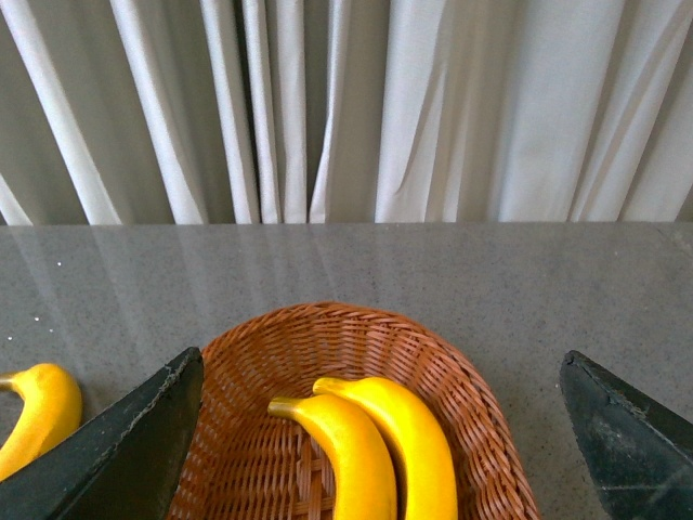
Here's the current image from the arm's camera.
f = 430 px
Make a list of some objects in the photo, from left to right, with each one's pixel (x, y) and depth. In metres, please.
1. yellow banana: [52, 411], 0.325 m
2. white curtain: [114, 112], 0.582 m
3. brown wicker basket: [243, 462], 0.309 m
4. yellow banana: [358, 455], 0.268 m
5. yellow banana: [420, 451], 0.270 m

